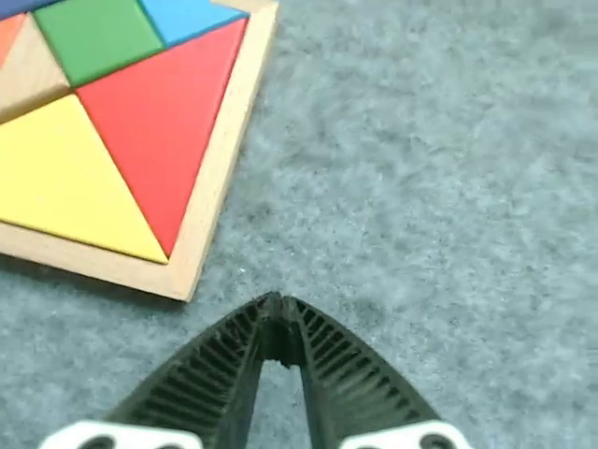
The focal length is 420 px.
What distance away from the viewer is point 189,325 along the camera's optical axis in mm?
142

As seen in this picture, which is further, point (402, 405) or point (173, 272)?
point (173, 272)

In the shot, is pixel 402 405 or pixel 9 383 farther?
pixel 9 383

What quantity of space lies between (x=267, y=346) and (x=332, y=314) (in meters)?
0.039

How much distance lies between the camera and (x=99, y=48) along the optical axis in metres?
0.151

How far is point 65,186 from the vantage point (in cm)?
13.9

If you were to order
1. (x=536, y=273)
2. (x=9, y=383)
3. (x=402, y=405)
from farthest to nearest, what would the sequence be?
(x=536, y=273), (x=9, y=383), (x=402, y=405)

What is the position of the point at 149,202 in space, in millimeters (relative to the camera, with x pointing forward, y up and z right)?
(140, 7, -54)

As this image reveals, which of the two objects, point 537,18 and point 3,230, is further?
point 537,18

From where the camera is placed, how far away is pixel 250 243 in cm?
15.0

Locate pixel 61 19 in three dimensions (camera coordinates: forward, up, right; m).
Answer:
(0.152, 0.074, -0.090)

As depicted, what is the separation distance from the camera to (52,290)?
140 millimetres

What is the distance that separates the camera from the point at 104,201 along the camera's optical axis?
0.139 m

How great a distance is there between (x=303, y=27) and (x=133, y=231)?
0.348 feet

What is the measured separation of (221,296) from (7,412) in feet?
0.243

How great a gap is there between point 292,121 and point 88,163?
0.074 m

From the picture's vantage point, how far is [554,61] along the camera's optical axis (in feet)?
0.599

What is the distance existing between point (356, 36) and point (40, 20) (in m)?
0.119

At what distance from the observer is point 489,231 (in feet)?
0.527

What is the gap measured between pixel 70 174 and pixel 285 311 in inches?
3.39

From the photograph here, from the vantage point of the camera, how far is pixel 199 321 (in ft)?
0.468

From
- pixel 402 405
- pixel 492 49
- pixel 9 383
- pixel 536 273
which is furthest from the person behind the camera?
pixel 492 49

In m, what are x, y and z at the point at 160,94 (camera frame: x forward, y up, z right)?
(0.149, 0.046, -0.053)
